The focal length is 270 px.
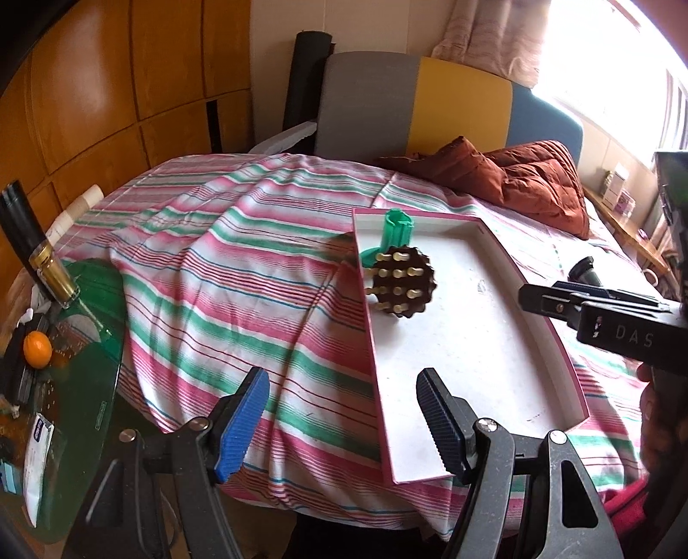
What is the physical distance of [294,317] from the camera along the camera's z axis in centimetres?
24.3

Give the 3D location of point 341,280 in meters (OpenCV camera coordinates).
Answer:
(0.000, -0.021, 0.270)

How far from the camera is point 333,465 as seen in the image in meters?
0.158

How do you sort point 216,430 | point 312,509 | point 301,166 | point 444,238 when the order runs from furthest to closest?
point 301,166 > point 444,238 > point 312,509 > point 216,430

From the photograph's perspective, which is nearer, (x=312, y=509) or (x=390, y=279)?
(x=312, y=509)

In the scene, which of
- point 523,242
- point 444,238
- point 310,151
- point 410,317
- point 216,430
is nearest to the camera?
point 216,430

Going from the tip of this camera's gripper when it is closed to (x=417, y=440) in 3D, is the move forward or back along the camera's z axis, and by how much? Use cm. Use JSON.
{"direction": "forward", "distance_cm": 3.7}

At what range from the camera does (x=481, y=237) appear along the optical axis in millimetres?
328

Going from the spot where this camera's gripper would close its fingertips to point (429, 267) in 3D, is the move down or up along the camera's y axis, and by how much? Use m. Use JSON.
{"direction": "up", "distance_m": 0.063}

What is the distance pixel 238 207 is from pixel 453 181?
0.392 metres

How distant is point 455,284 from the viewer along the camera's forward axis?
27.6cm

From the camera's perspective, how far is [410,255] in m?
0.218

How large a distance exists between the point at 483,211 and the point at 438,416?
42.3 cm

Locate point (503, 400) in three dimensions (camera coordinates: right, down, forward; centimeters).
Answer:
(13.9, 8.6, 18.5)

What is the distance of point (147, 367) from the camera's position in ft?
0.631

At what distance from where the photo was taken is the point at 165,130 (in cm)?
68.3

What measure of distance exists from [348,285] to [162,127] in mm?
1015

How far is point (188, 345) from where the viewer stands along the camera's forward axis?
21.0cm

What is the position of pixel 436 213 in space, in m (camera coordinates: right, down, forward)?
(0.128, -0.118, 0.328)

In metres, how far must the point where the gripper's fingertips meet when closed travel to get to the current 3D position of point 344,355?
0.086

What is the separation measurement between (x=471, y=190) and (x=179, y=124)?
107.0 cm

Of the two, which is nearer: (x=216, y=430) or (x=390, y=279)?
(x=216, y=430)

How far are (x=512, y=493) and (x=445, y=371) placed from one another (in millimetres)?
126

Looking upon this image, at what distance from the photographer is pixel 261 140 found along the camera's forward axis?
49.68 inches

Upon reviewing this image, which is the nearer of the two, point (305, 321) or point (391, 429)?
point (391, 429)

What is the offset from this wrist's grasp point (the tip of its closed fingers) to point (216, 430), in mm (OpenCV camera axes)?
(-40, 7, -60)

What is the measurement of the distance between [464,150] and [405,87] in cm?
62.4
